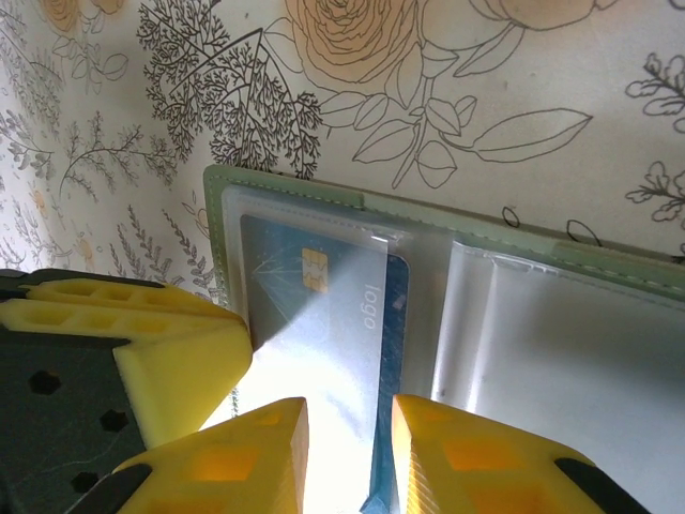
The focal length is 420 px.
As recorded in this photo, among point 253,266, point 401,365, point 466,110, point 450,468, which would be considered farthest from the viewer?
point 253,266

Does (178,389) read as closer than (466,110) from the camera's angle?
No

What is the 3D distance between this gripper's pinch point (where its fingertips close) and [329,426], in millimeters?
37

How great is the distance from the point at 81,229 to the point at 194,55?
149mm

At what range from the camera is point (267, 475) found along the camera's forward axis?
0.198ft

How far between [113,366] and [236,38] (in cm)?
9.0

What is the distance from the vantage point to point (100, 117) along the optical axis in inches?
6.87

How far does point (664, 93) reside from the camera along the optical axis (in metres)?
0.063

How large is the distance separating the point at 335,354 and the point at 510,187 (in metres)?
0.063

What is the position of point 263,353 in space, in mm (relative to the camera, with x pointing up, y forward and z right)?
(-31, 135, -26)

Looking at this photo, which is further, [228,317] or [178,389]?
[228,317]

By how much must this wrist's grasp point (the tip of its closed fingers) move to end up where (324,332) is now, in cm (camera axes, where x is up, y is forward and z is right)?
(1.5, 2.1, -0.7)

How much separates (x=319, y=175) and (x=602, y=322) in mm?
72

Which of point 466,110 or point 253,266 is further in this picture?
point 253,266

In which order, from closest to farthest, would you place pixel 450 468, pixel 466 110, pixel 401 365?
pixel 450 468
pixel 466 110
pixel 401 365

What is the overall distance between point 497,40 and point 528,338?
5.8 cm

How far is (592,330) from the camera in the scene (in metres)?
0.078

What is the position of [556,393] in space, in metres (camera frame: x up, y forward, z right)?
(-0.028, 0.085, 0.043)

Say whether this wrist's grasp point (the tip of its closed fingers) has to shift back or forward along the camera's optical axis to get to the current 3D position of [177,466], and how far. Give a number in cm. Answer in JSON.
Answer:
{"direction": "back", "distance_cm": 3.0}

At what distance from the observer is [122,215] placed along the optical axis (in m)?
0.190

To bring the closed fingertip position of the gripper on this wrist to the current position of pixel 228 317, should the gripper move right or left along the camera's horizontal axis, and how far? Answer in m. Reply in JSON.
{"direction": "left", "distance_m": 0.037}

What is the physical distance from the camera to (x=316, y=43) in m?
0.098

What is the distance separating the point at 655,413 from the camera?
0.076 m

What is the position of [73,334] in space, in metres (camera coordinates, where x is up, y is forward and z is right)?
(-0.019, 0.099, -0.065)

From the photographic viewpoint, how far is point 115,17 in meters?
0.145

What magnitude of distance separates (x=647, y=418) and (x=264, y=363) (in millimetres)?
102

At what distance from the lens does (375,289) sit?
0.100m
